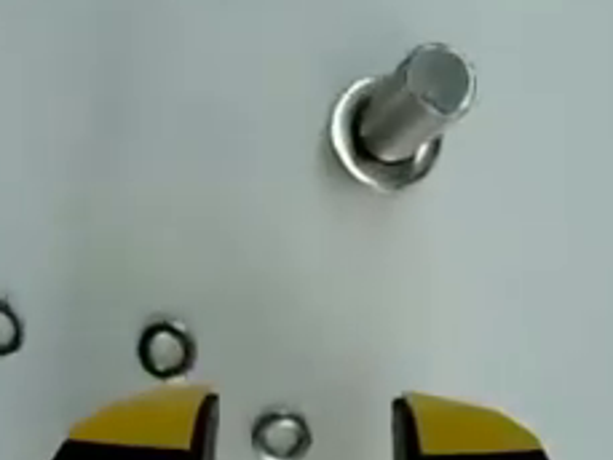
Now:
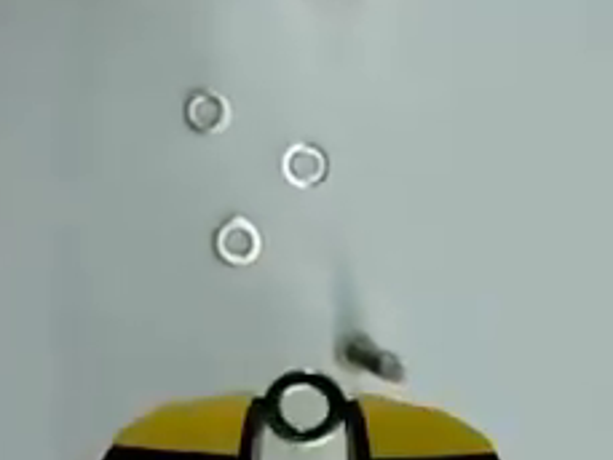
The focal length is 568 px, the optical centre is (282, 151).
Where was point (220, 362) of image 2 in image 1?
out of view
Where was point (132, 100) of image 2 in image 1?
[73, 311]
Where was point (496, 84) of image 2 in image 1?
[550, 351]
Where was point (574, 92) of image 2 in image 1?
out of view
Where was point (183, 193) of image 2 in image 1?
hidden
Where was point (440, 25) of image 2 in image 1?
[501, 264]
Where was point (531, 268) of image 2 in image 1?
out of view
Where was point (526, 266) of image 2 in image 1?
out of view
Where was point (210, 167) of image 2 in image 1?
hidden
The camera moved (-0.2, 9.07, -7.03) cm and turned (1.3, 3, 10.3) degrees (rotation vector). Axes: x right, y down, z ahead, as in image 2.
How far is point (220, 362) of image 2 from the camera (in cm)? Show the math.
Match in image 1: out of view, so can't triangulate
Depth by eye ≈ 21.3 cm
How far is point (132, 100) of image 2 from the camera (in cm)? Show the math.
Match in image 1: (73, 311)
Lens distortion: too large to triangulate
Depth by eye ≈ 23.8 cm
